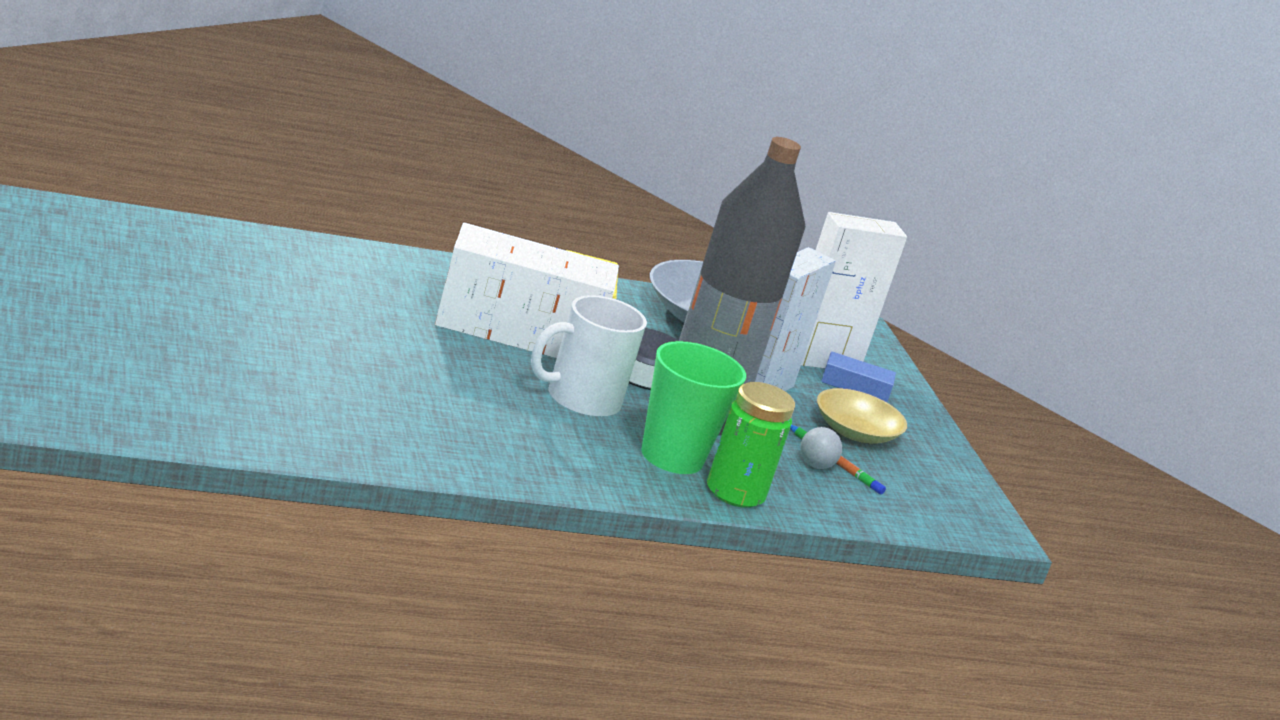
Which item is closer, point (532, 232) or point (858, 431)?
point (858, 431)

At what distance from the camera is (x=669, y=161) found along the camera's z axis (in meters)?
5.091

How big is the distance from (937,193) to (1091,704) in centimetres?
145.1

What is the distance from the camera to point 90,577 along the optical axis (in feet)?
10.293

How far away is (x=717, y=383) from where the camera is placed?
215.2cm

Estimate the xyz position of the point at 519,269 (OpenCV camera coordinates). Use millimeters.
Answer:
(-125, -94, 2245)

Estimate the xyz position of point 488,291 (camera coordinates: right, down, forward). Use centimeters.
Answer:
(-15.9, -7.2, 225.7)

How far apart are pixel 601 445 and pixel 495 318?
0.217 metres

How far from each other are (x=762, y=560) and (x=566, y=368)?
1.594 metres

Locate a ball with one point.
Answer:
[821,448]

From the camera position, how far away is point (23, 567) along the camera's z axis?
10.219ft

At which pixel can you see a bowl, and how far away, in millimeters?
(860, 416), 2348 millimeters

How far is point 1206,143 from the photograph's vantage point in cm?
430.4

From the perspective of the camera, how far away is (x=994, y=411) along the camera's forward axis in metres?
4.541

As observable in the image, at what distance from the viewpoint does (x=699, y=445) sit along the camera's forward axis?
6.934ft

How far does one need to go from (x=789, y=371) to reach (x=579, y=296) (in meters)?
0.257

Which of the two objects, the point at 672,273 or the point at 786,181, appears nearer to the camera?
the point at 786,181

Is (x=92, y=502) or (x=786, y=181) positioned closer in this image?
(x=786, y=181)

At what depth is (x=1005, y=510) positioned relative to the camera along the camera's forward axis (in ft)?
7.383
